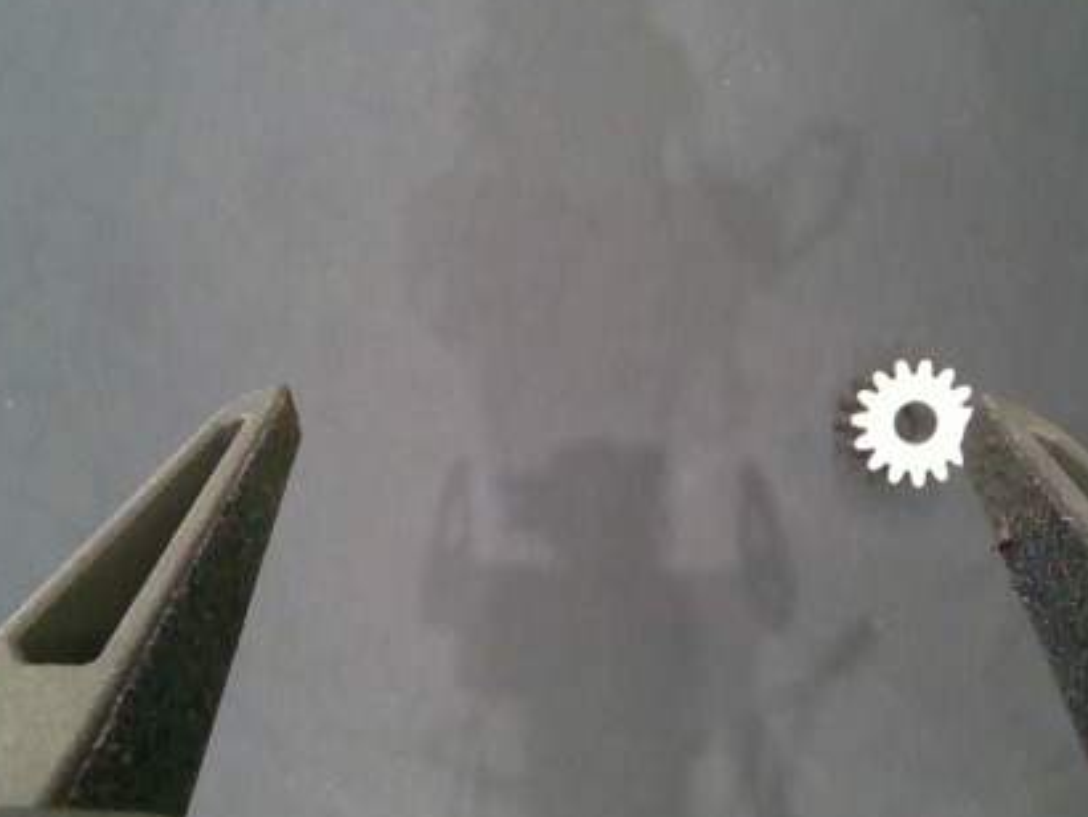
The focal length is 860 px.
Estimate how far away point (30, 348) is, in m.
0.328
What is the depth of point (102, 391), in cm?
32.7
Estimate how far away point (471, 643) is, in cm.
32.3
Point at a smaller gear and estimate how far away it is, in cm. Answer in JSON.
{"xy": [911, 415], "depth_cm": 30.1}
